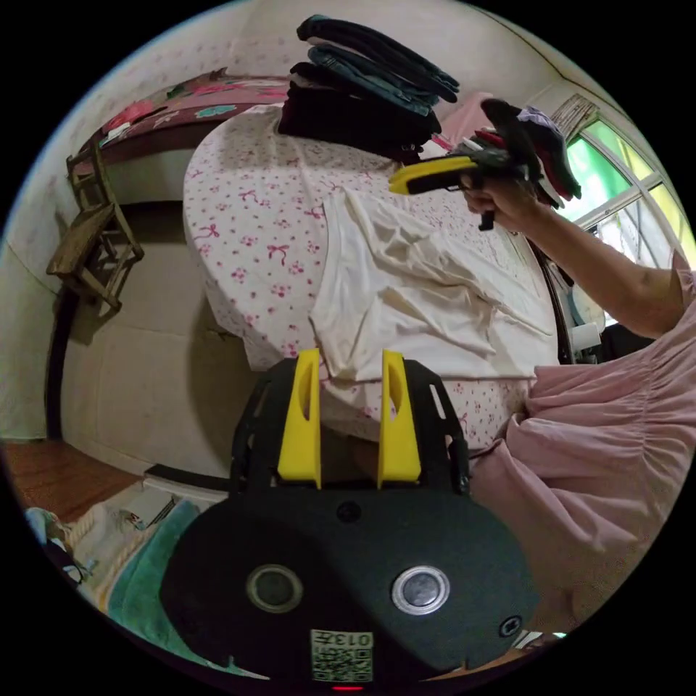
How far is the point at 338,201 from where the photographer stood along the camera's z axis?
304 mm

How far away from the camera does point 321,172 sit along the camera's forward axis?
32.4 cm

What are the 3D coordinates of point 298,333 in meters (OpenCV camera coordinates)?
(-0.061, -0.023, 0.238)

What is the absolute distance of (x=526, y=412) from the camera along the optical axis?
39.1 cm

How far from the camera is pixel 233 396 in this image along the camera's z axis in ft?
3.376

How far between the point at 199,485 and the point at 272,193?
125.7cm

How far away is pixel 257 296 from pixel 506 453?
47.3 centimetres

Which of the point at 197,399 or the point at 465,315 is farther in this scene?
the point at 197,399

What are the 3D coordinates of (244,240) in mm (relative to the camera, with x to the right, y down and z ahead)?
(-146, -156, 236)

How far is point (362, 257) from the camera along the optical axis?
29.2 centimetres

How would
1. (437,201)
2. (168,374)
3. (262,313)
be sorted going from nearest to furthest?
(262,313), (437,201), (168,374)

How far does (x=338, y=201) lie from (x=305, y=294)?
20.5 centimetres

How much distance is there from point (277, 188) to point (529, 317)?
78.8cm

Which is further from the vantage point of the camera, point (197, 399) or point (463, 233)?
point (197, 399)

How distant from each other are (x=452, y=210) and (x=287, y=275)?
0.567m

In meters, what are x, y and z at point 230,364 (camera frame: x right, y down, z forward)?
(-0.690, 0.066, 1.059)

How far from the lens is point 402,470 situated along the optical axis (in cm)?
6.2

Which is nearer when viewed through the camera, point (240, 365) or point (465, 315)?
point (465, 315)

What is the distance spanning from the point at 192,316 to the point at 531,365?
1.614 m

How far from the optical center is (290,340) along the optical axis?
0.232 meters

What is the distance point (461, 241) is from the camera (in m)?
0.445

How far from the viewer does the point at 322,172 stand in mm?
325

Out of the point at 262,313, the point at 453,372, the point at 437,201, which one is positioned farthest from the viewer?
the point at 437,201
